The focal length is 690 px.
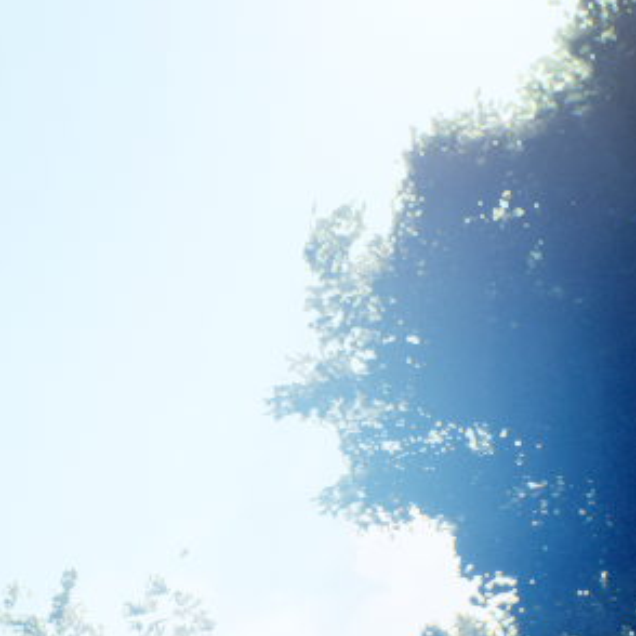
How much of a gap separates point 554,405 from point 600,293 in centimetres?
502

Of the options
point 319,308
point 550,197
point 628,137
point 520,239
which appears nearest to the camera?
point 628,137

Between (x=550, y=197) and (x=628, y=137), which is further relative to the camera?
(x=550, y=197)

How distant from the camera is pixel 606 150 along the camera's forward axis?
2836 cm

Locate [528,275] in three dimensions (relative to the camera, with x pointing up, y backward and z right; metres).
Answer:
(1.38, -32.90, 8.75)

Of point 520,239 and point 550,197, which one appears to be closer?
point 520,239

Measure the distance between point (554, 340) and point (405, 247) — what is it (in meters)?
7.23

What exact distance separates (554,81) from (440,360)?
10433 millimetres

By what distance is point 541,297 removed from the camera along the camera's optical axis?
28831 mm

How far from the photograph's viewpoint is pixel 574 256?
3067 centimetres

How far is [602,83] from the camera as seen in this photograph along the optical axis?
2854 cm

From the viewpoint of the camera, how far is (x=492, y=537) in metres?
33.4

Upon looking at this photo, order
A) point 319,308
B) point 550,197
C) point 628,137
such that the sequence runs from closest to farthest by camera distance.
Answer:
point 628,137
point 550,197
point 319,308

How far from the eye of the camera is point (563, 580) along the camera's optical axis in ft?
97.5

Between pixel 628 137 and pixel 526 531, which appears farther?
pixel 526 531

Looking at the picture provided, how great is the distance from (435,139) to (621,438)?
1507 centimetres

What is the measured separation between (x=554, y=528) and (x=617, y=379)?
7.57 metres

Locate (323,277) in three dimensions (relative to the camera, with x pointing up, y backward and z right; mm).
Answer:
(1643, -35586, 15)

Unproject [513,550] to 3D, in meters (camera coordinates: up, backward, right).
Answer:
(-10.74, -31.87, 8.78)

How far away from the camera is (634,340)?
29.5 meters

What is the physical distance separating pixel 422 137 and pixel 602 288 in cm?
964

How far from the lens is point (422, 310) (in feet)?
110

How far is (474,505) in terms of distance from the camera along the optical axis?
3473cm
